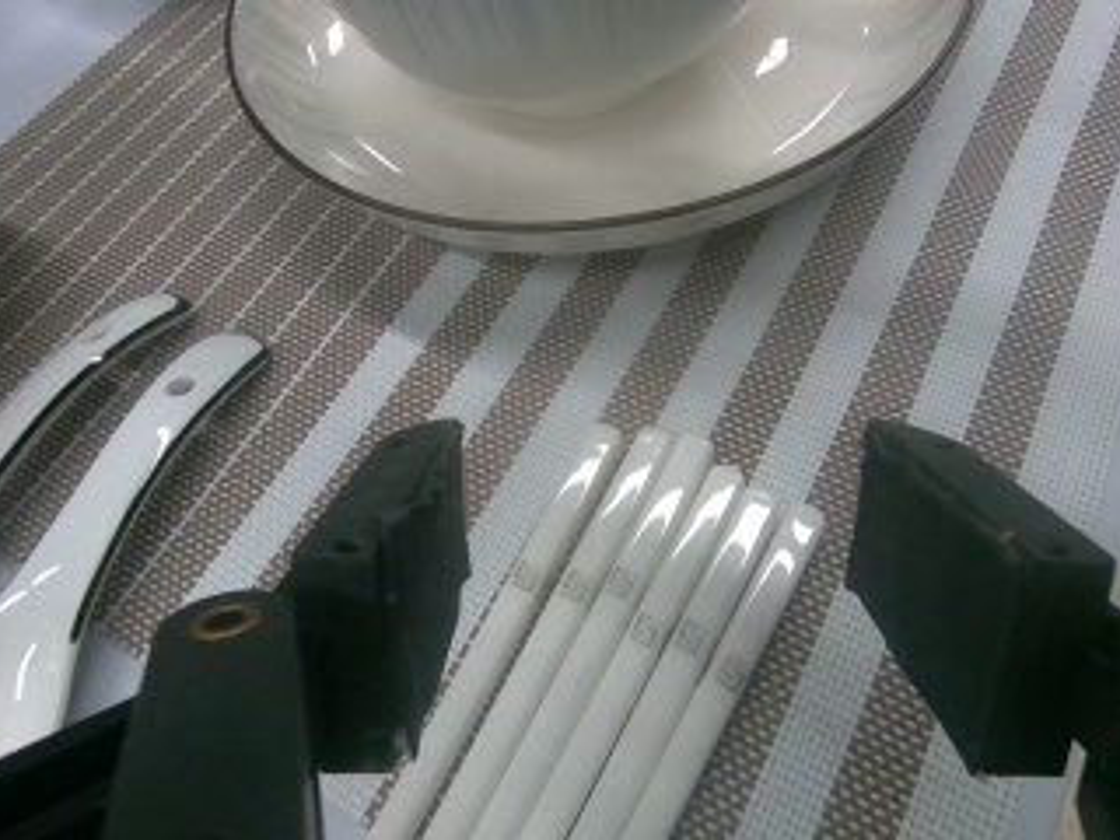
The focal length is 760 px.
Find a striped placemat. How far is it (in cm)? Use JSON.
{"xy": [932, 299], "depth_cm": 16.8}
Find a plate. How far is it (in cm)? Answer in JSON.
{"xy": [495, 180], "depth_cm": 18.7}
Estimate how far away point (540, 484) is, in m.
0.157
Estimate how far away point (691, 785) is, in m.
0.125
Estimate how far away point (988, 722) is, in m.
0.071
